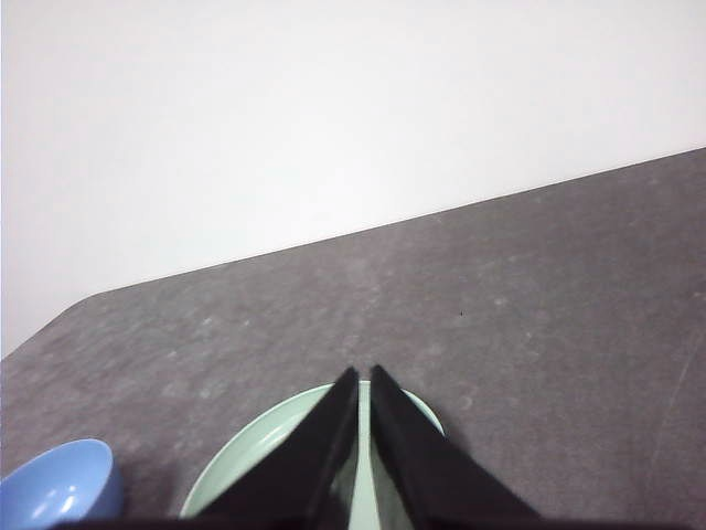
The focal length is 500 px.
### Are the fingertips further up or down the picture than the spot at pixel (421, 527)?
up

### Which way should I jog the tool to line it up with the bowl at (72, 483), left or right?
left

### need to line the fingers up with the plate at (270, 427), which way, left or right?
left

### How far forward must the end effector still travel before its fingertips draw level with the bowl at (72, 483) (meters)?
around 0.235m

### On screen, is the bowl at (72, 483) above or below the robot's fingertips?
below

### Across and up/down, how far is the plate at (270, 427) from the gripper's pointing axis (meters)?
0.077m to the left; 0.211m down

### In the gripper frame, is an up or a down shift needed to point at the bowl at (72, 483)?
down

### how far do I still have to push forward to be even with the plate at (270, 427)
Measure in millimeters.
around 239mm

